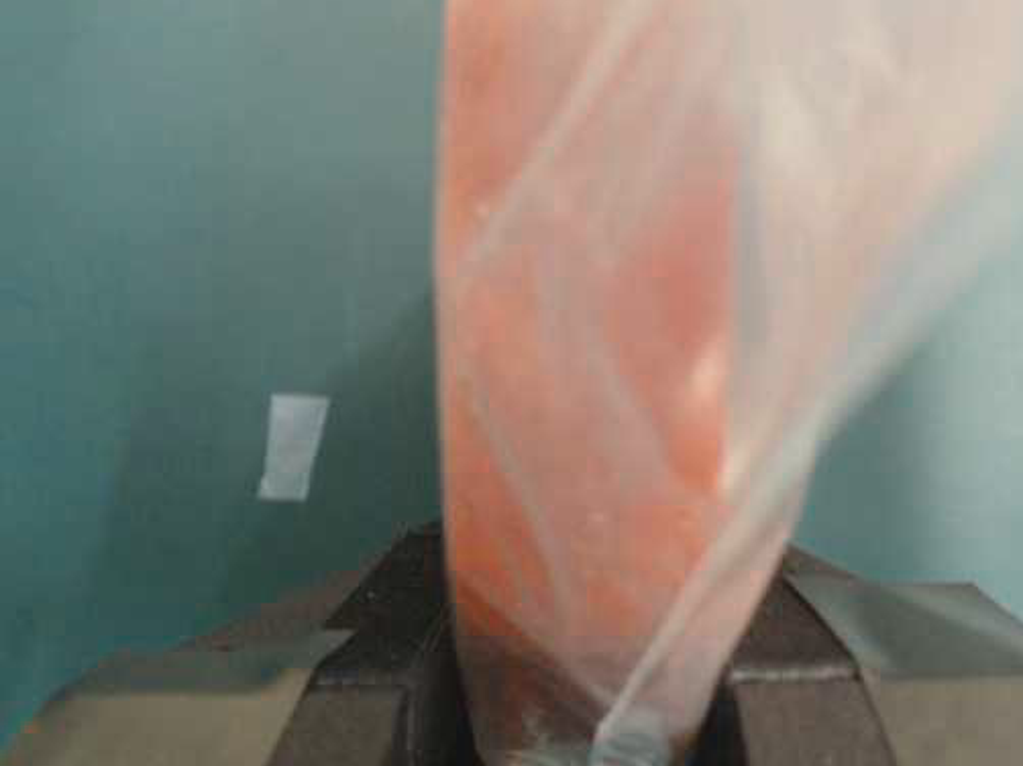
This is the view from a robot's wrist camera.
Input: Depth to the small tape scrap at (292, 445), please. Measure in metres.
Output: 0.16 metres
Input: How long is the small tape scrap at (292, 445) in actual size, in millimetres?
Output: 13 millimetres
